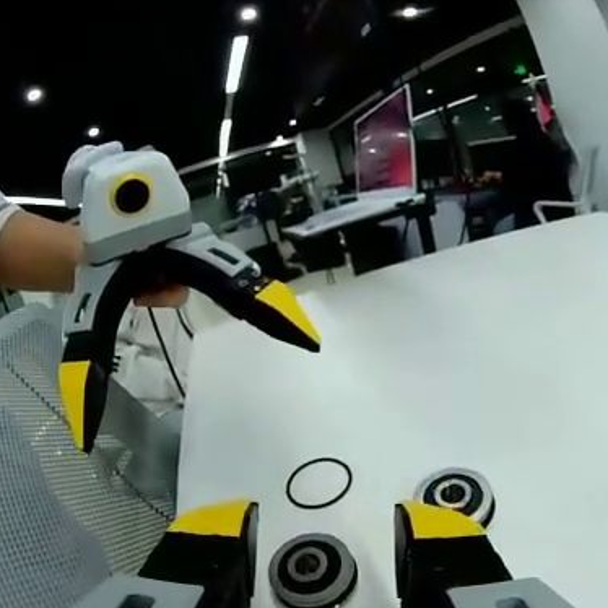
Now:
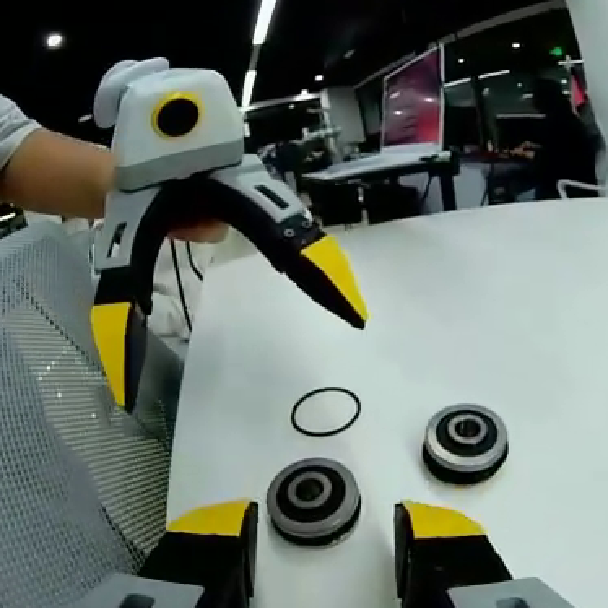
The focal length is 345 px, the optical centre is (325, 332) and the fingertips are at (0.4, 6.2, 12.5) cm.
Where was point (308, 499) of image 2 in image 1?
[306, 573]
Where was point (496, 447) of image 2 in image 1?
[483, 507]
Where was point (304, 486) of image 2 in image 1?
[303, 561]
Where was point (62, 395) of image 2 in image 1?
[66, 474]
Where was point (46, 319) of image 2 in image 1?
[43, 402]
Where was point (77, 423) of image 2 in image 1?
[83, 500]
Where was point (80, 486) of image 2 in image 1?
[91, 558]
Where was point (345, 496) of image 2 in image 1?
[341, 568]
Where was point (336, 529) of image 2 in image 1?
[335, 598]
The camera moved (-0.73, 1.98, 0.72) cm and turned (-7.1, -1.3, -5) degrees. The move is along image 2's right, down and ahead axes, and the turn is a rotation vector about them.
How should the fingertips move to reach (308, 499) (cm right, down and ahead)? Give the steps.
Match in image 1: (306, 573)
Lens distortion: too large to triangulate
Estimated depth ≈ 13.6 cm
Right of the camera ≈ -0.8 cm
Down from the camera ≈ 7.2 cm
Offset = (right, down, depth) - fingertips = (-0.8, 7.2, 13.6) - (0.4, 6.2, 12.5) = (-1.2, 1.0, 1.1) cm
Between the fingers? maybe
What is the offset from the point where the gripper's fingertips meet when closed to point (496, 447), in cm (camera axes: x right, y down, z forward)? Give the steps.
Match in image 1: (483, 507)
Lens distortion: noticeable, but triangulation still works here
Corrected for the turn = (483, 507) rotated by (7.1, 1.3, 5) degrees = (470, 470)
Parallax in x = 470 - 496 = -26 px
Pixels from centre = 470 - 325 = 145 px
Depth = (focal length × move right - pixels from centre × move ahead) / parallax = (345 × (-0.73) - 145 × 0.72) / (-26) = (-251.85 - 104.4) / (-26) = -356.25 / (-26) = 13.7 cm
Right of the camera ≈ 7.8 cm
Down from the camera ≈ 5.2 cm
Offset = (right, down, depth) - fingertips = (7.8, 5.2, 13.7) - (0.4, 6.2, 12.5) = (7.4, -1.0, 1.2) cm
Between the fingers? no
